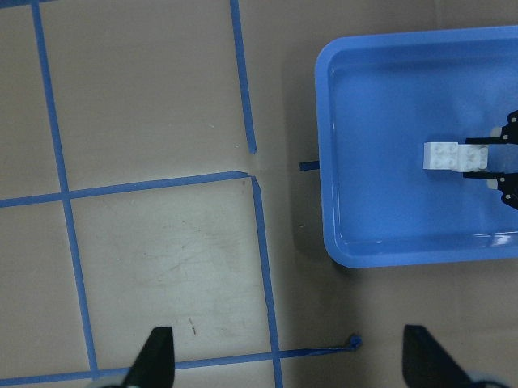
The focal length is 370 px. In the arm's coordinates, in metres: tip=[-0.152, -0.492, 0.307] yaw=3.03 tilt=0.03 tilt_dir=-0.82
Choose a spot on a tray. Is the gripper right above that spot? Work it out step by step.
Tray: at (388, 106)
Spot straight below the gripper: (276, 218)
Error right in the picture ~ 0.138 m
Error up in the picture ~ 0.138 m
Picture right, in the arm's axes = (cos(yaw), sin(yaw)) = (cos(3.03), sin(3.03)) = (-0.994, 0.111)
Picture up, in the arm's axes = (-sin(yaw), cos(yaw)) = (-0.111, -0.994)
Move = error right * picture right + error up * picture up = 0.138 * (-0.994, 0.111) + 0.138 * (-0.111, -0.994) = (-0.152, -0.122) m
Goal = tip + move = (-0.152, -0.492) + (-0.152, -0.122) = (-0.304, -0.614) m
Distance to move = sqrt((-0.152)**2 + (-0.122)**2) = 0.195 m
Lined up (within 0.02 m)? 0.195 >= 0.02, so no
